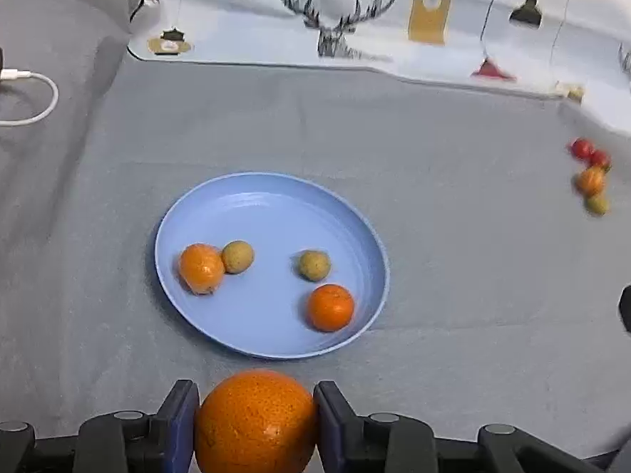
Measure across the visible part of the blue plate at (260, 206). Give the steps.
Real size ≈ 19.8 cm
Opposite edges: (155, 267), (388, 267)
Size in the image = 388 − 155 = 233 px
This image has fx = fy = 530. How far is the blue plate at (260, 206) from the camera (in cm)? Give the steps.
Depth = focal length × real size ÷ size in the image = 530 × 19.8 ÷ 233 = 45.0 cm
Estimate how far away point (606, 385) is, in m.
0.423
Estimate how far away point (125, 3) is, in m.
0.518
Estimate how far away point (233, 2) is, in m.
0.703
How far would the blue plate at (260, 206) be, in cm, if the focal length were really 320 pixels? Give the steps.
Depth = focal length × real size ÷ size in the image = 320 × 19.8 ÷ 233 = 27.2 cm
